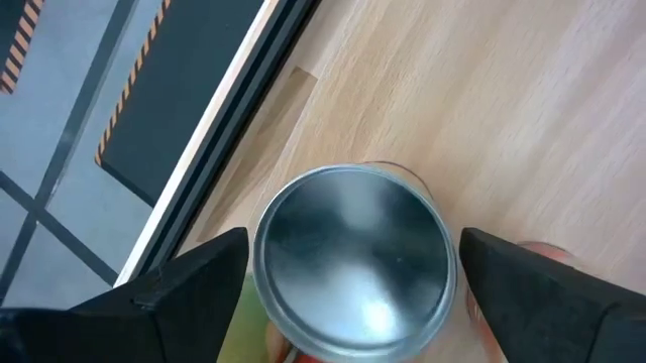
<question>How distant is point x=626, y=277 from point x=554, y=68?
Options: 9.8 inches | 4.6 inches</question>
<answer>4.6 inches</answer>
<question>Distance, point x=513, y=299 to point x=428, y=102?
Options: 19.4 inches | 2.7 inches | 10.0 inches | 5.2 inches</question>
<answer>5.2 inches</answer>
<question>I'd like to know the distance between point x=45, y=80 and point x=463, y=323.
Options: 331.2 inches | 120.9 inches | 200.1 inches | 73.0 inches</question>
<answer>73.0 inches</answer>
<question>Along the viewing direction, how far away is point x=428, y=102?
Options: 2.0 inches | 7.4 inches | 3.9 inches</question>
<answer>7.4 inches</answer>
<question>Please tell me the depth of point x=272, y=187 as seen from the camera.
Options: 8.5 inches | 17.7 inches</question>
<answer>8.5 inches</answer>
